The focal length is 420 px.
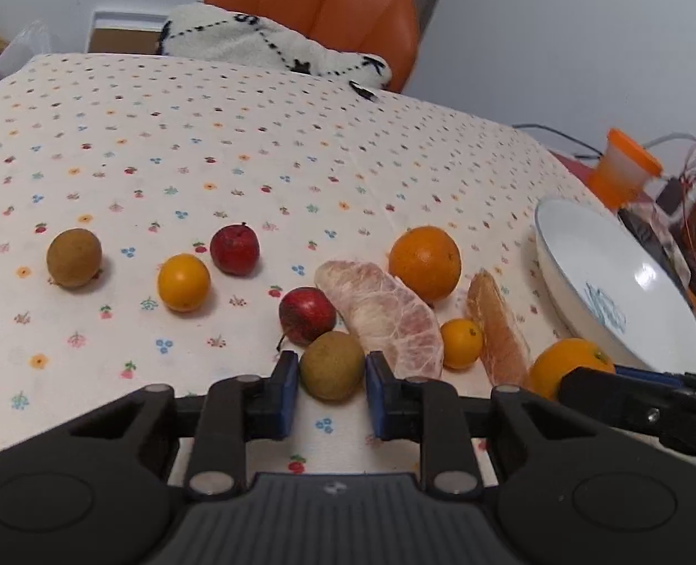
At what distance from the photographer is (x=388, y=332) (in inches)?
7.55

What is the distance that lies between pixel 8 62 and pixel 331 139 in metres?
1.40

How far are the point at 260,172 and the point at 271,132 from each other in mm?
69

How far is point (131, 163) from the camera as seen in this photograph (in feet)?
0.77

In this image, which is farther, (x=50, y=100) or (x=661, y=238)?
(x=661, y=238)

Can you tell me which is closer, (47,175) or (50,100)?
(47,175)

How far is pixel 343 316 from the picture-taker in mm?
203

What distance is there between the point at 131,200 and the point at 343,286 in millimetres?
132

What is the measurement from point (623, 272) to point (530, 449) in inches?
14.43

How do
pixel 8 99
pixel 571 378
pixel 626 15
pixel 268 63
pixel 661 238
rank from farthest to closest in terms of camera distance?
pixel 626 15 > pixel 268 63 > pixel 661 238 > pixel 8 99 > pixel 571 378

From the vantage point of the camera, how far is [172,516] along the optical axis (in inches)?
2.03

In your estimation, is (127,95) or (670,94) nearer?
(127,95)

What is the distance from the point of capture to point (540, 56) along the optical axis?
3.576ft

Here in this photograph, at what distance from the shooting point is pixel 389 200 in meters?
0.30

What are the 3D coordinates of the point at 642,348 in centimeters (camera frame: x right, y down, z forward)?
(24.9, 5.8, 28.6)

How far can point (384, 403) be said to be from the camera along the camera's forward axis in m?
0.11

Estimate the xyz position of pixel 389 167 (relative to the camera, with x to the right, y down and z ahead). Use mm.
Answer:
(36, -99, 347)

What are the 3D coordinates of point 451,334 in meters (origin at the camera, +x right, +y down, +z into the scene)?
(0.051, 0.026, 0.199)

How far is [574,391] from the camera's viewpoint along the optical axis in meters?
0.14

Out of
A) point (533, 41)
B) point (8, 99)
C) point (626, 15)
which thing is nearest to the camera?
point (8, 99)

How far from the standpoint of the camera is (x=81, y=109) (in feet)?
0.85

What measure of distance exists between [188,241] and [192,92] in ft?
0.68

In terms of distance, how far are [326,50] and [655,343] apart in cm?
79.1
